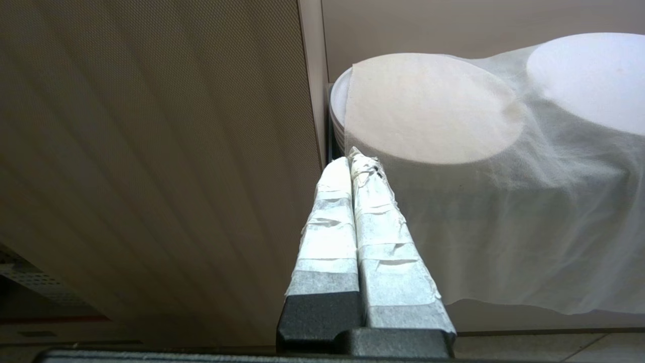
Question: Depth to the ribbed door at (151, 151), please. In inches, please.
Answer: Roughly 11.4 inches from the viewpoint.

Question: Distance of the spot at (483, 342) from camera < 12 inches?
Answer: no

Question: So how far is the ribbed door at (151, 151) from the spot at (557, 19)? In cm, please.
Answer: Around 62.9 centimetres, point to point.

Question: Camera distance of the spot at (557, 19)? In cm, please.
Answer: I'd say 51.9 centimetres.

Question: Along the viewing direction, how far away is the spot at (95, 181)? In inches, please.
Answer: The depth is 12.4 inches.

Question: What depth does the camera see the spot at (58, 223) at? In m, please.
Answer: Roughly 0.366 metres from the viewpoint.

